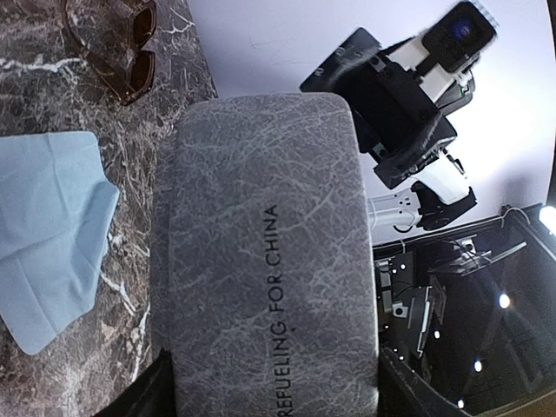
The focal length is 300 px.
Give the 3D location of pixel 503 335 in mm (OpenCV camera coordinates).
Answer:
(3073, 1662, 2851)

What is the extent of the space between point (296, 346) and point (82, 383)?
17.7 centimetres

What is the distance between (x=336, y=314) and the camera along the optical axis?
0.277 ft

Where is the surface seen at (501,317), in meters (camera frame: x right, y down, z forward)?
(3.039, 1.416, 2.922)

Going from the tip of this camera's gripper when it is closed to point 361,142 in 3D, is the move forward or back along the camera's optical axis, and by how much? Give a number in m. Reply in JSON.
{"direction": "forward", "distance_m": 0.120}

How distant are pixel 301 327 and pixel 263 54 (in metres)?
0.667

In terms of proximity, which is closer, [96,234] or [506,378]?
[96,234]

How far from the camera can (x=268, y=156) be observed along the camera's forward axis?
0.098 metres

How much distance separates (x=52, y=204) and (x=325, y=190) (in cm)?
18.8

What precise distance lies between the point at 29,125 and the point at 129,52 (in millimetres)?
184

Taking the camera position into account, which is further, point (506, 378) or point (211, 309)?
point (506, 378)

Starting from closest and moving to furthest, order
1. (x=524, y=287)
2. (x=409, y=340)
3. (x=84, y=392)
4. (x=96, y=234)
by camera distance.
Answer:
(x=84, y=392), (x=96, y=234), (x=409, y=340), (x=524, y=287)

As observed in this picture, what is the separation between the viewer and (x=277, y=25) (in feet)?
1.940

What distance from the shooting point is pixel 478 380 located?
3.239 meters

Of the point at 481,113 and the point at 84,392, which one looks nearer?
the point at 84,392

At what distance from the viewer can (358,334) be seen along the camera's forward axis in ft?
0.270

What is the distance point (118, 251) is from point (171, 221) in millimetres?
176

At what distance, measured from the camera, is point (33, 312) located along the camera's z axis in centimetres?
13.7

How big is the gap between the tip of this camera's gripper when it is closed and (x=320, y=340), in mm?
22

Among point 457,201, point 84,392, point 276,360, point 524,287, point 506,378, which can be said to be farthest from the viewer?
point 506,378

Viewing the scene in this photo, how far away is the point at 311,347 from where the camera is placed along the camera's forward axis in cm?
8.2

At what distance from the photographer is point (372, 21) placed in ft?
1.852

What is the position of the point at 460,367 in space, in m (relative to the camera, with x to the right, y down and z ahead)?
(3.042, 2.538, 3.650)

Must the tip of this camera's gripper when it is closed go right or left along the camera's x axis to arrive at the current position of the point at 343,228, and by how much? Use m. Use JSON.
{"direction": "right", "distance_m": 0.020}

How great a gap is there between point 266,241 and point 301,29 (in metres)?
0.656

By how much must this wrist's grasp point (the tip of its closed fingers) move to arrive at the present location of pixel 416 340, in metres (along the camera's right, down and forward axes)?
(0.390, 0.296, 0.591)

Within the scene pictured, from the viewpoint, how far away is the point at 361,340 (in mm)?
82
